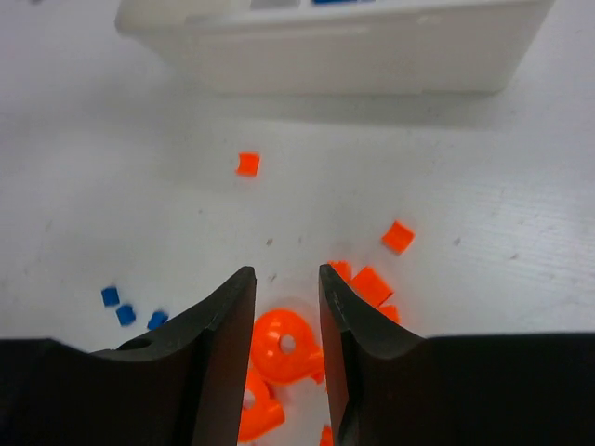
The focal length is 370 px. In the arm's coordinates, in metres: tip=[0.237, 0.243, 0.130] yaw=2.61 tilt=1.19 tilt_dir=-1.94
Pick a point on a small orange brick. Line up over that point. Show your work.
Small orange brick: pixel (368, 283)
Spot straight below the gripper: (352, 295)
Gap right in the picture ~ 0.014 m
Gap up in the picture ~ 0.005 m
Picture right, in the arm's axes = (cos(yaw), sin(yaw)) = (cos(2.61), sin(2.61)) = (-0.862, 0.507)
Picture up, in the arm's axes = (-sin(yaw), cos(yaw)) = (-0.507, -0.862)
Move = gap right * picture right + gap up * picture up = 0.014 * (-0.862, 0.507) + 0.005 * (-0.507, -0.862) = (-0.015, 0.003) m
New position = tip + move = (0.237, 0.243) + (-0.015, 0.003) = (0.222, 0.246) m
Distance to move = sqrt((-0.015)**2 + 0.003**2) = 0.015 m
Lined up already (within 0.02 m)? 0.015 < 0.02, so yes
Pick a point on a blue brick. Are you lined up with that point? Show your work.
Blue brick: pixel (125, 313)
Spot straight below the gripper: (352, 295)
Gap right in the picture ~ -0.192 m
Gap up in the picture ~ -0.009 m
Picture right, in the arm's axes = (cos(yaw), sin(yaw)) = (cos(2.61), sin(2.61)) = (-0.862, 0.507)
Picture up, in the arm's axes = (-sin(yaw), cos(yaw)) = (-0.507, -0.862)
Move = gap right * picture right + gap up * picture up = -0.192 * (-0.862, 0.507) + (-0.009) * (-0.507, -0.862) = (0.170, -0.090) m
New position = tip + move = (0.237, 0.243) + (0.170, -0.090) = (0.407, 0.153) m
Distance to move = sqrt(0.170**2 + (-0.090)**2) = 0.192 m
Lined up (within 0.02 m)? 0.192 >= 0.02, so no
